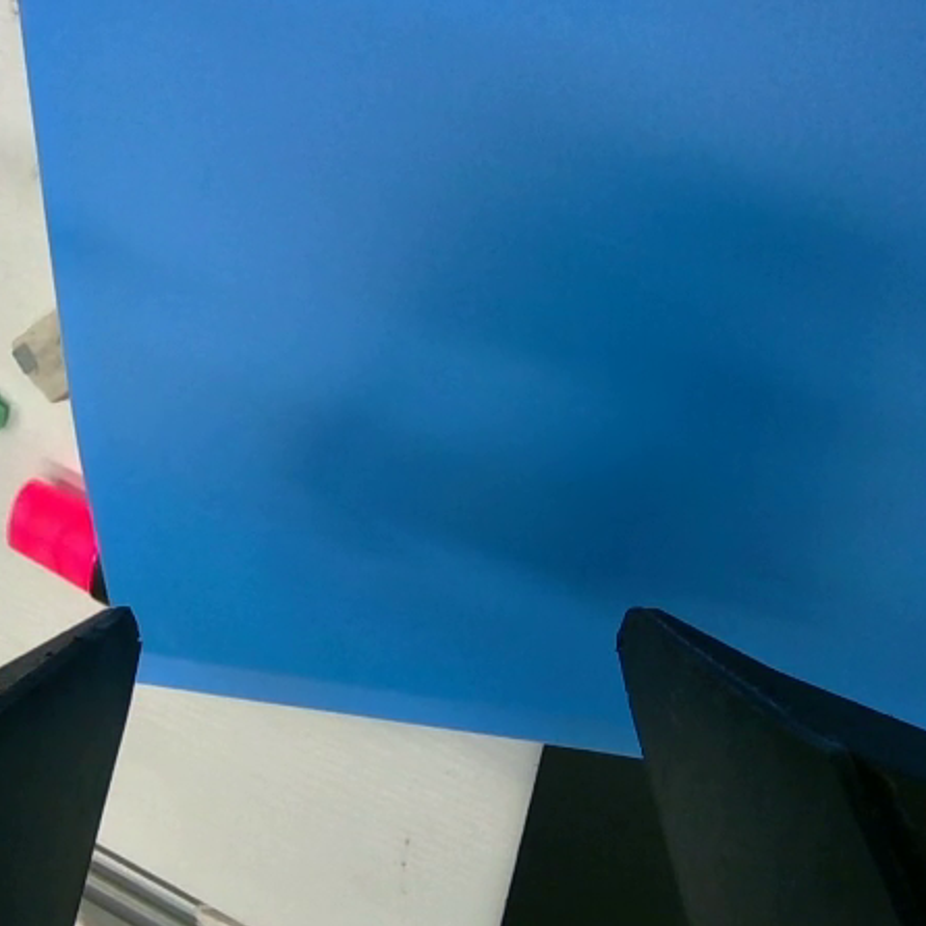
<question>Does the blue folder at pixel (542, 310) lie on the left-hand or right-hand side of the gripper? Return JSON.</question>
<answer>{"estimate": "right"}</answer>
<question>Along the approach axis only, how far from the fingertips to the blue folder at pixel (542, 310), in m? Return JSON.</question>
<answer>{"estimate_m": 0.059}</answer>
